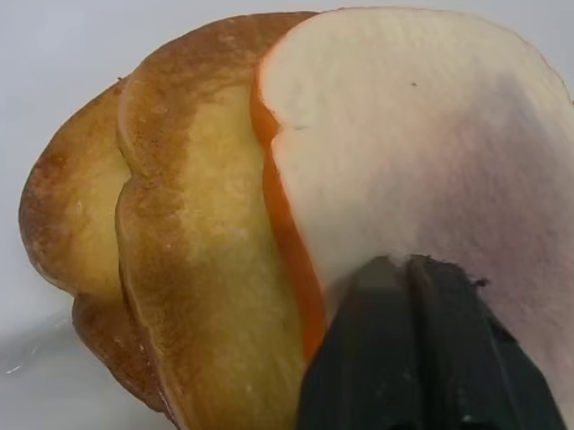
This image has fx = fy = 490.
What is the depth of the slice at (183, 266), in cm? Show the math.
Real span: about 3.2 cm
Opposite edges: (120, 265), (282, 268)
Span in pixels = sqrt((282 - 120)^2 + (268 - 265)^2) = 162 px
Distance = focal length * real span / span in pixels = 490 * 3.2 / 162 = 9.7 cm
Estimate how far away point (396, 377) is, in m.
0.062
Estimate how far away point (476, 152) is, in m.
0.113
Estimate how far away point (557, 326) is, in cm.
10.6
